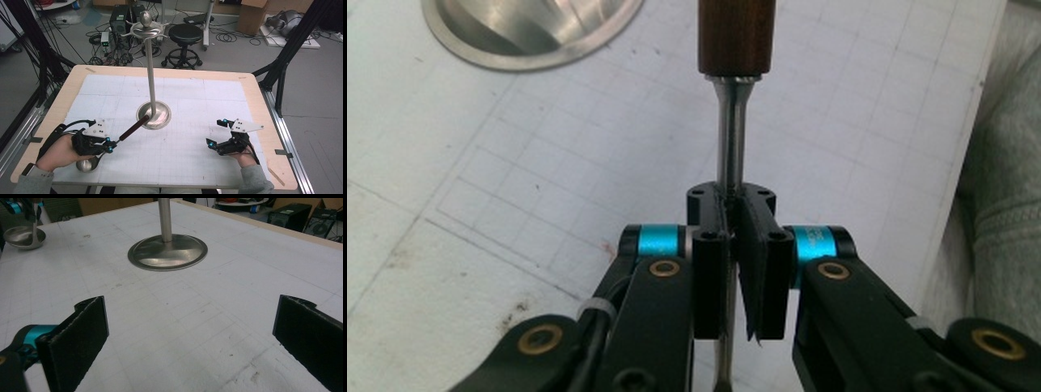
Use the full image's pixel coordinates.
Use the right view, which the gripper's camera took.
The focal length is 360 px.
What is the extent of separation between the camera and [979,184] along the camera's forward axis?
204mm

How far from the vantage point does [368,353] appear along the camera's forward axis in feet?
0.542

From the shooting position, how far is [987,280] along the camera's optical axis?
7.46 inches

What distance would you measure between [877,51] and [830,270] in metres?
0.186

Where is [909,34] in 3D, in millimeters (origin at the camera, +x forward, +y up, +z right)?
(210, 97, 128)

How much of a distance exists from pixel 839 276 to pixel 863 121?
0.496ft

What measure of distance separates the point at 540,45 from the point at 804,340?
0.213 m

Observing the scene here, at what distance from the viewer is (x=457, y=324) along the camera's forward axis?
0.168 m

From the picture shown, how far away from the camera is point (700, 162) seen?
0.620ft

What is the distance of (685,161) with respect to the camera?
190mm

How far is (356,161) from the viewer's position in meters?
0.195

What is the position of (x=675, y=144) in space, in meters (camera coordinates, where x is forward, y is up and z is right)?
(0.193, 0.028, -0.010)

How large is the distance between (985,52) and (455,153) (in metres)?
0.307

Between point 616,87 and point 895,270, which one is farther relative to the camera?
point 616,87

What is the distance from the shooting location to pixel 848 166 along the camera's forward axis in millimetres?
186

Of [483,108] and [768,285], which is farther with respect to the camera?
[483,108]

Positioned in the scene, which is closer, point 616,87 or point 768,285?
point 768,285

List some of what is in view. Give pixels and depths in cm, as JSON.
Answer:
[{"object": "wooden handle", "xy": [737, 36], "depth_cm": 8.8}]
